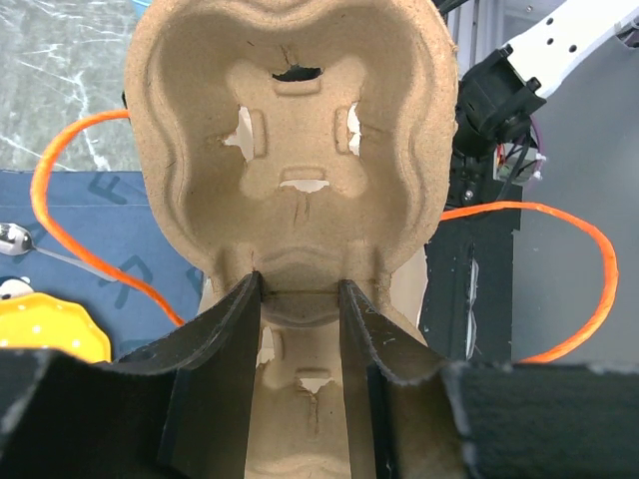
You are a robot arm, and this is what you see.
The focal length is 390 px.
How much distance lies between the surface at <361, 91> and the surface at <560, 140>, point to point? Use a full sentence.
distance from the surface at <361, 91> to the surface at <560, 140> is roughly 538 mm
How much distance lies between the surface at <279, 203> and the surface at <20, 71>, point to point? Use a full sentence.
distance from the surface at <279, 203> to the surface at <20, 71> is roughly 606 mm
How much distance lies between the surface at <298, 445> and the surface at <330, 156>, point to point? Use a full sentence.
distance from the surface at <298, 445> to the surface at <330, 156> is roughly 133 mm
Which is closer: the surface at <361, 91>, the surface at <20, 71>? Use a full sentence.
For the surface at <361, 91> versus the surface at <20, 71>, closer to the camera is the surface at <361, 91>.
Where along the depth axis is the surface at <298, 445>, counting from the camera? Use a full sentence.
The surface at <298, 445> is at a depth of 181 mm.
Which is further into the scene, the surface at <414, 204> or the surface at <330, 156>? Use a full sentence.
Comparing how far the surface at <414, 204> and the surface at <330, 156> are from the camera, the farther is the surface at <330, 156>.
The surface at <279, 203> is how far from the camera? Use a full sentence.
The surface at <279, 203> sits 164 mm from the camera.
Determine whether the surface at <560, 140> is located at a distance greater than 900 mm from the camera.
nope
